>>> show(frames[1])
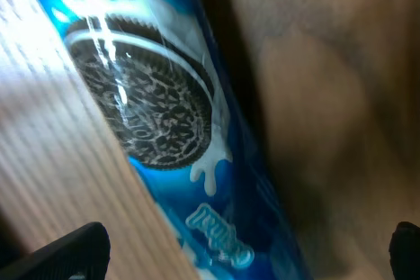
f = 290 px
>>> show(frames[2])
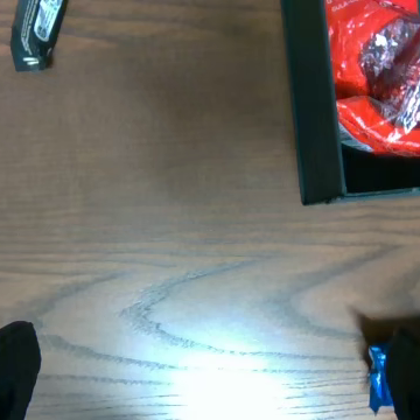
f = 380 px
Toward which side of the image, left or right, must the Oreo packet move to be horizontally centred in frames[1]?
Right
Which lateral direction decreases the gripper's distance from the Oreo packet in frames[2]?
Left
